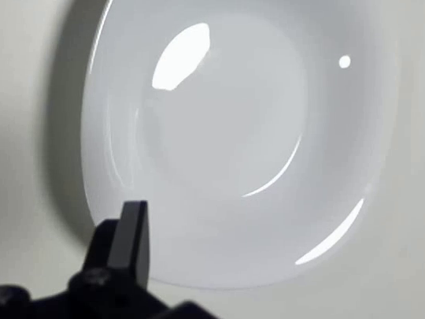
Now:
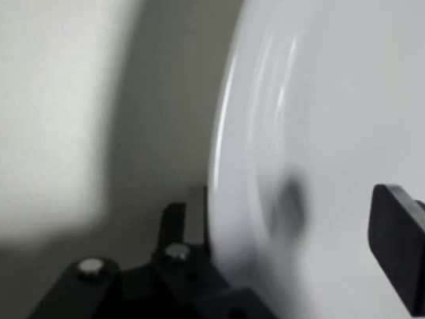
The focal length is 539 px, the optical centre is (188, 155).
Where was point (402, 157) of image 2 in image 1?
[248, 122]
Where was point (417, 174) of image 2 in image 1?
[262, 127]
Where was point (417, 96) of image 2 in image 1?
[247, 86]
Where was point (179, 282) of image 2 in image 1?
on the gripper
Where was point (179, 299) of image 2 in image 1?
on the gripper
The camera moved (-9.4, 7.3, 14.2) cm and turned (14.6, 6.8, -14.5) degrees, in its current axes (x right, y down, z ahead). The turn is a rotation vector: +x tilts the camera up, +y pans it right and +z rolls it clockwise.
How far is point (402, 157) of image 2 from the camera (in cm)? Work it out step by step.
In image 1: (248, 122)
Lens distortion: small
Corrected for the turn = (248, 122) rotated by (-14.6, -6.8, 14.5) degrees = (174, 267)
Shift in x = 174 - 402 = -228 px
Pixels from centre = 174 - 188 = -14 px
Depth = (focal length * move right - pixels from centre * move ahead) / shift = (539 * (-9.4) - (-14) * 14.2) / (-228) = (-5066.6 - (-198.8)) / (-228) = -4867.8 / (-228) = 21.4 cm
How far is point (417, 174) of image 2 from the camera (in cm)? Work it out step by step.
In image 1: (262, 127)
Lens distortion: small
Corrected for the turn = (262, 127) rotated by (-14.6, -6.8, 14.5) degrees = (186, 276)
Shift in x = 186 - 417 = -231 px
Pixels from centre = 186 - 188 = -2 px
Depth = (focal length * move right - pixels from centre * move ahead) / shift = (539 * (-9.4) - (-2) * 14.2) / (-231) = (-5066.6 - (-28.4)) / (-231) = -5038.2 / (-231) = 21.8 cm
